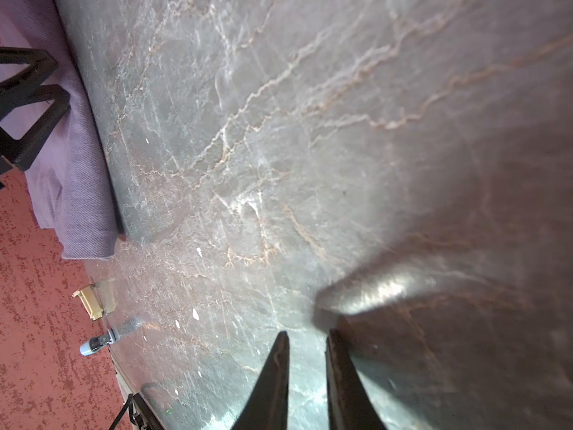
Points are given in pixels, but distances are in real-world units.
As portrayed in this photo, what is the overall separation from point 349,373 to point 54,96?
12.31 inches

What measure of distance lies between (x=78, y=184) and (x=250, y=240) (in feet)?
0.737

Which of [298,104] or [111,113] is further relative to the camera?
[111,113]

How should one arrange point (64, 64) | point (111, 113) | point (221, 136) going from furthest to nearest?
point (64, 64), point (111, 113), point (221, 136)

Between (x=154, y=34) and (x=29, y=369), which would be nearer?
(x=154, y=34)

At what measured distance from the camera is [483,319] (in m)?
0.057

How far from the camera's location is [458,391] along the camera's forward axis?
0.217 ft

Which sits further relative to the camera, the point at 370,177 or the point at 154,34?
the point at 154,34

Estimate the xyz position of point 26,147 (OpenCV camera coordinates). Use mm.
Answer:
(-228, -56, 230)

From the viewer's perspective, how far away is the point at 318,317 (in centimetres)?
9.8

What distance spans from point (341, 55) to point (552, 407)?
0.096 metres

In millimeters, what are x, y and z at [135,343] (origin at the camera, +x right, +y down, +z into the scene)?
(-222, 178, 382)

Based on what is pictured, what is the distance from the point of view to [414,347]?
0.236ft

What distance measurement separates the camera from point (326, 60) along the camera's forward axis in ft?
0.227

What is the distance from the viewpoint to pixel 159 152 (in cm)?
16.2

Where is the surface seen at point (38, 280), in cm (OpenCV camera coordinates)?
(-49.9, 12.2, 53.4)

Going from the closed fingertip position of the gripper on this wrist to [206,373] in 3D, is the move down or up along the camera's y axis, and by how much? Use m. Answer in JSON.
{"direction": "down", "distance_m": 0.072}

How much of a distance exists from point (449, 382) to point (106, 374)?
30.75 inches

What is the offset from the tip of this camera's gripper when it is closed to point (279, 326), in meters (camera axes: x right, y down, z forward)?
(-0.009, 0.002, 0.023)

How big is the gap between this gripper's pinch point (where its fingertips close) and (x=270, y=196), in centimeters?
5.7

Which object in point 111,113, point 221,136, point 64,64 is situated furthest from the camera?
point 64,64

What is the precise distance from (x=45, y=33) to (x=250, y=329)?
0.302 m

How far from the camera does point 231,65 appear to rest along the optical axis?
3.81 inches

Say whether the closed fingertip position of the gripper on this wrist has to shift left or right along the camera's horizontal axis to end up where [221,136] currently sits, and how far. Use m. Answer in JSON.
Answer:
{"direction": "left", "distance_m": 0.036}

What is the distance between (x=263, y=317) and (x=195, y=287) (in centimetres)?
7.2

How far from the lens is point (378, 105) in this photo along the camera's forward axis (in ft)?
0.204

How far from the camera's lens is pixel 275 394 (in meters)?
0.066
